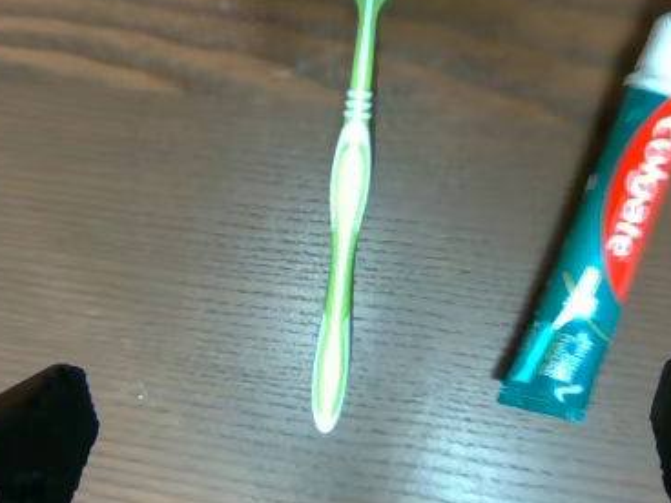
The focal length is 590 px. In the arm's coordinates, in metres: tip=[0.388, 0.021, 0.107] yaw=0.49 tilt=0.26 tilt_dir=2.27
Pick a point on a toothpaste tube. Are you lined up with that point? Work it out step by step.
Toothpaste tube: pixel (549, 379)
Going straight down, the gripper lands at: (374, 211)
Gap right in the image ≈ 0.063 m
Gap up in the image ≈ -0.056 m
Image right, in the arm's axes = (cos(yaw), sin(yaw)) = (cos(0.49), sin(0.49)) = (0.882, 0.471)
Image up, in the arm's axes = (-sin(yaw), cos(yaw)) = (-0.471, 0.882)
Move = gap right · image right + gap up · image up = 0.063 · (0.882, 0.471) + (-0.056) · (-0.471, 0.882) = (0.082, -0.020) m
Target = tip + move = (0.388, 0.021) + (0.082, -0.020) = (0.470, 0.001) m
Length of the move = √(0.082² + (-0.020)²) = 0.084 m
Lined up (within 0.02 m)? 0.084 ≥ 0.02, so no
